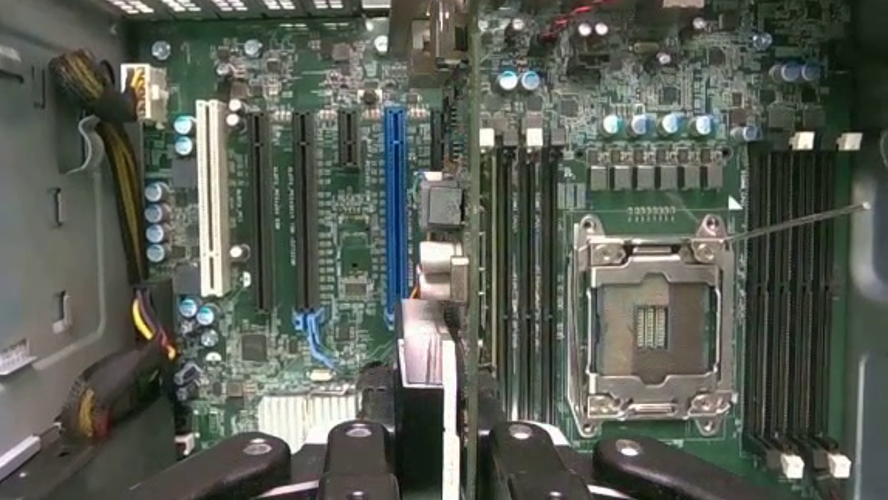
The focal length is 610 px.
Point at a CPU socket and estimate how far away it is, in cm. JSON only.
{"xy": [648, 352], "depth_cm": 27.5}
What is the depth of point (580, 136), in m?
0.274
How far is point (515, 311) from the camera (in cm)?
27.7
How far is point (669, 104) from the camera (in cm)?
27.2
